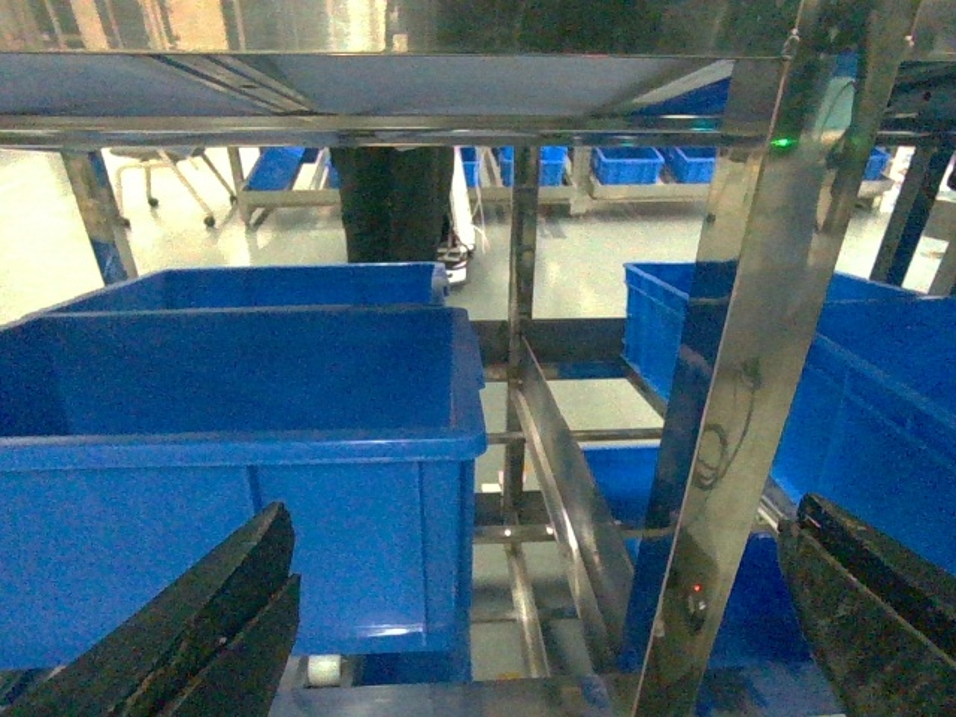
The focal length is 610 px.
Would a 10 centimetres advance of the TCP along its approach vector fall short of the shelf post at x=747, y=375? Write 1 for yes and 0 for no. 1
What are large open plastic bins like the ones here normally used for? Storing and carrying items
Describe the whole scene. The view looks through a shiny metal rack with large blue bins on the left and right. Dark gripper fingers reach in from the lower corners. Behind the rack is a pale floor with more racks and blue bins.
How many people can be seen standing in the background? One
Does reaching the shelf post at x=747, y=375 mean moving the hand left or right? Right
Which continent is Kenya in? Kenya is in Africa.
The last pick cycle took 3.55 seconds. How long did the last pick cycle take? 3.55 seconds
